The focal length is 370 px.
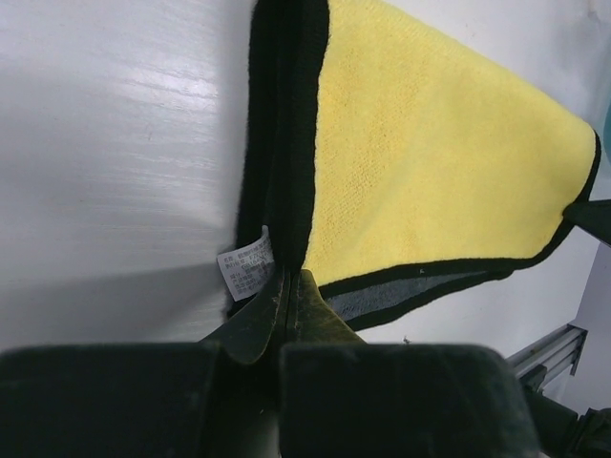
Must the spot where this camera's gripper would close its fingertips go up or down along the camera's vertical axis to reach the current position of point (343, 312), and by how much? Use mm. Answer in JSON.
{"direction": "down", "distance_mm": 25}

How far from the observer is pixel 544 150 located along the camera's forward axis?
265mm

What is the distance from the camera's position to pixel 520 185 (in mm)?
270

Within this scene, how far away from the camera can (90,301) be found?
0.382ft

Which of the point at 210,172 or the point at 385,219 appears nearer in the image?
the point at 210,172

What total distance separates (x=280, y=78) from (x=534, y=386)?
22.74 inches

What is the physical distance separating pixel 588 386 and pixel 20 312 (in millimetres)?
862

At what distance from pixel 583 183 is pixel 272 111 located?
292mm

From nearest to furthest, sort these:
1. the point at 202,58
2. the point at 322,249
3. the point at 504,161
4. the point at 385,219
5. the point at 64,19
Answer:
the point at 64,19 → the point at 202,58 → the point at 322,249 → the point at 385,219 → the point at 504,161

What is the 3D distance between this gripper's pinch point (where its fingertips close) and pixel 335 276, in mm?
35

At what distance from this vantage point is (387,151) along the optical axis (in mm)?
174

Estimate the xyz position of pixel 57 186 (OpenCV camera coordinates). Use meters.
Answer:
(-0.070, -0.013, 0.103)

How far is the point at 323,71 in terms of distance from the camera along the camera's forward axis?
5.49 inches

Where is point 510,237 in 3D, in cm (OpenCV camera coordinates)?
(15.9, 0.2, 29.1)

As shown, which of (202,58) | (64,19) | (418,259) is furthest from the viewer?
(418,259)

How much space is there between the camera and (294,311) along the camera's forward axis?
0.316 feet

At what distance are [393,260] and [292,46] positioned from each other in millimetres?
123

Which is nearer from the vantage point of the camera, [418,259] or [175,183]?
[175,183]

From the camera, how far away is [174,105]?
11.8 centimetres

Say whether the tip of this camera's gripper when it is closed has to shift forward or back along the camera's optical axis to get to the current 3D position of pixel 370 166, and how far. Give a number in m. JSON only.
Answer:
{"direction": "forward", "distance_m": 0.020}

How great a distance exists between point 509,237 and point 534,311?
218 millimetres

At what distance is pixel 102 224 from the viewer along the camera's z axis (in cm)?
11.3

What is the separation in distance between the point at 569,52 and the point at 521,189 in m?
0.14

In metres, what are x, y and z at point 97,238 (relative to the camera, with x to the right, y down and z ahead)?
(-0.064, 0.001, 0.113)

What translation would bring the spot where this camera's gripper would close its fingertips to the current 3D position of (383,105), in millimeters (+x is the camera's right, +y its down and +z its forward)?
(39, -73, 14)

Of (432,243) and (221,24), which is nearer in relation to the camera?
(221,24)

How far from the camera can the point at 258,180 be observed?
14.6 cm
